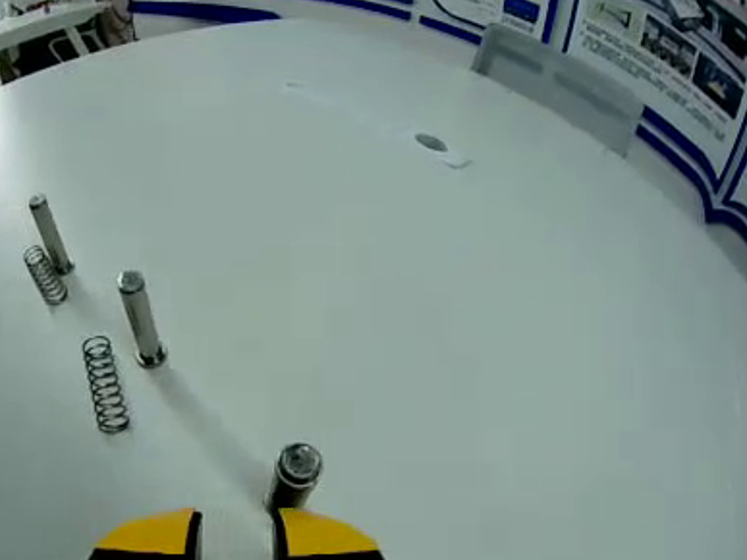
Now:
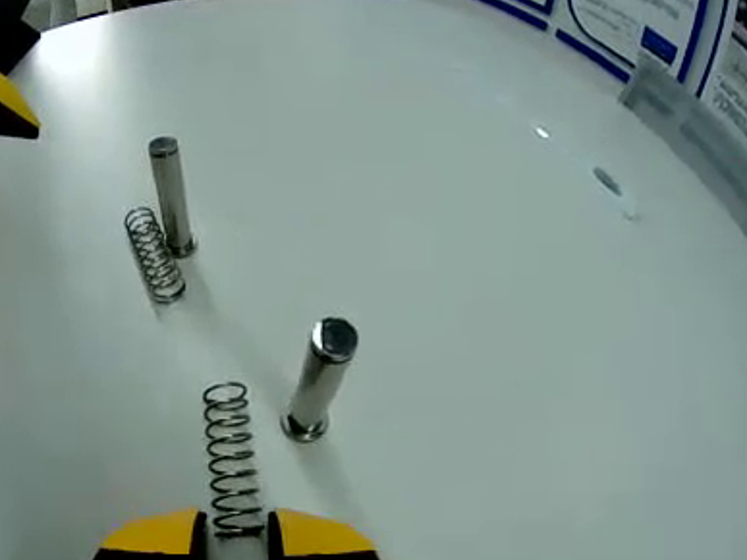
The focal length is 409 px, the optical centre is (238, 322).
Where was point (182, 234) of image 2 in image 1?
[62, 259]
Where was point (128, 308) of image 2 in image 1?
[37, 320]
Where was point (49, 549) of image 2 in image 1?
out of view
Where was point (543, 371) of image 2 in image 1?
[344, 297]
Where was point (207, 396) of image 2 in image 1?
[89, 355]
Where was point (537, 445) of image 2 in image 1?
[343, 347]
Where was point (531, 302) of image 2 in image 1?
[334, 251]
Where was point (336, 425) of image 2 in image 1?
[175, 356]
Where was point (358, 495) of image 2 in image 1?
[196, 397]
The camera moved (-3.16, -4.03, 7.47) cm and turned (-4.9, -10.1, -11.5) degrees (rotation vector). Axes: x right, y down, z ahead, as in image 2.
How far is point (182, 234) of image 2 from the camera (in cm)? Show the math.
Same point in image 1: (62, 259)
Lens distortion: too large to triangulate
Estimated depth ≈ 17.8 cm
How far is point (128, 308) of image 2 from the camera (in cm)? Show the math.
Same point in image 1: (37, 320)
Lens distortion: too large to triangulate
Estimated depth ≈ 17.1 cm
